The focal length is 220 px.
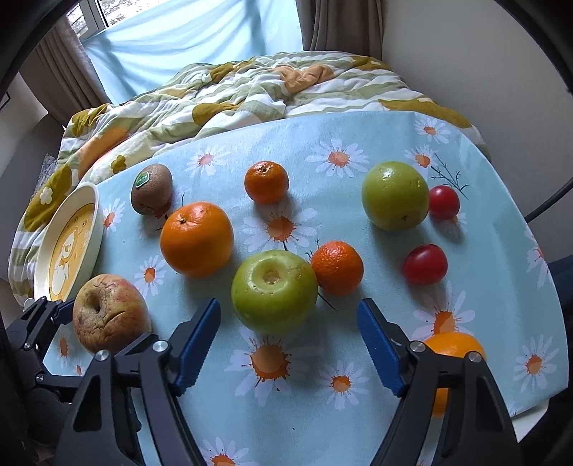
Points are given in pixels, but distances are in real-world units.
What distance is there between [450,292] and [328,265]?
0.357 ft

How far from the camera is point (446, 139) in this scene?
20.2 centimetres

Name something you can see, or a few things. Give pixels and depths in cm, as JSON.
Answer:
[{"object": "mandarin", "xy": [337, 267], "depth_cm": 12.6}, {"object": "wrinkled apple", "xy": [107, 312], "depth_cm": 10.5}, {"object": "green apple", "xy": [274, 290], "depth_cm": 11.0}]

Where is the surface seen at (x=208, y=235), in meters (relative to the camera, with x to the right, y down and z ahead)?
(-0.051, -0.006, 0.138)

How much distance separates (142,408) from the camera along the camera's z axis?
0.394 ft

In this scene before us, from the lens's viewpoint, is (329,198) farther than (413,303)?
Yes

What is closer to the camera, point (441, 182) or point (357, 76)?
point (441, 182)

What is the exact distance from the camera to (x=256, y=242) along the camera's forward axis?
17.5 centimetres

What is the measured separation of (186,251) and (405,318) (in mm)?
160

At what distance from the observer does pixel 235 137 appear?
9.40 inches

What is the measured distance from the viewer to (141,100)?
1.930 ft

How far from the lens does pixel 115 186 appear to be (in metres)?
0.242

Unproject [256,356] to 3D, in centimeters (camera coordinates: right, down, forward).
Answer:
(-2.1, 7.7, 13.8)

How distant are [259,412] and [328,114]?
31.6cm

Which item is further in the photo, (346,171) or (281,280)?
(346,171)

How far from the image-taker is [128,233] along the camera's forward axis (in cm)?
19.9

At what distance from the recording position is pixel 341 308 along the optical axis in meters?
0.146

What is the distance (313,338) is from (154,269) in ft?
0.495
